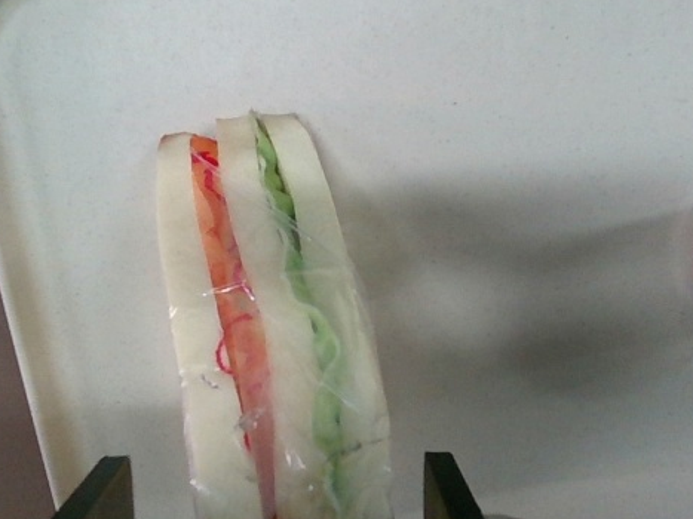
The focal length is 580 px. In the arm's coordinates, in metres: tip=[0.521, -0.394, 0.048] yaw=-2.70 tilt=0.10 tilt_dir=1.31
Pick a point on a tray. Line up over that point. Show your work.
Tray: at (534, 83)
Where the gripper would land: (273, 443)
Gap right in the picture ≈ 0.078 m
Gap up in the picture ≈ 0.099 m
Picture right, in the arm's axes = (cos(yaw), sin(yaw)) = (cos(-2.70), sin(-2.70)) = (-0.904, -0.427)
Picture up, in the arm's axes = (-sin(yaw), cos(yaw)) = (0.427, -0.904)
Move = gap right × picture right + gap up × picture up = 0.078 × (-0.904, -0.427) + 0.099 × (0.427, -0.904) = (-0.028, -0.123) m
New position = tip + move = (0.521, -0.394) + (-0.028, -0.123) = (0.493, -0.517) m
Length of the move = √((-0.028)² + (-0.123)²) = 0.126 m
Lined up to begin with (within 0.02 m)? 0.126 ≥ 0.02, so no
